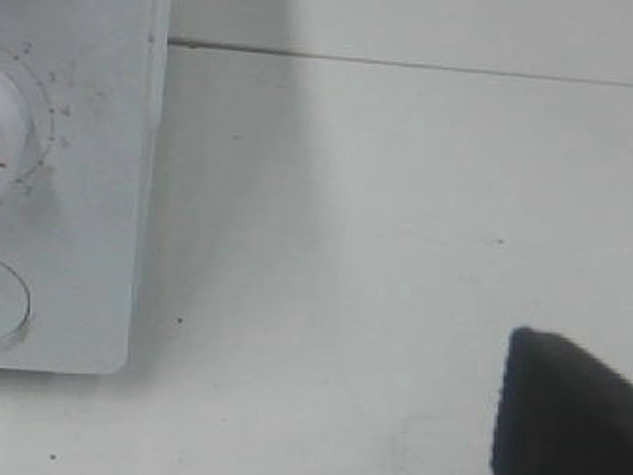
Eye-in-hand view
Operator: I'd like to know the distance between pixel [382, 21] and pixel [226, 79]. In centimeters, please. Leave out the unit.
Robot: 13.0
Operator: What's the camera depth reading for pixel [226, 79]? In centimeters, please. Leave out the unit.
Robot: 47.6
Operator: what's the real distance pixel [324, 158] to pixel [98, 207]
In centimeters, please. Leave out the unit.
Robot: 20.2
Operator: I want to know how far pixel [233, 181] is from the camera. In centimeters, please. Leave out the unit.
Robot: 41.0
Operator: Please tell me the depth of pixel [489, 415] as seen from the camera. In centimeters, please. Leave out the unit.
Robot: 33.4
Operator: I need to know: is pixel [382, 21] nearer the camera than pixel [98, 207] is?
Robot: no
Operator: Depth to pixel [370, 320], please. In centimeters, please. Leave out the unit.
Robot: 35.9
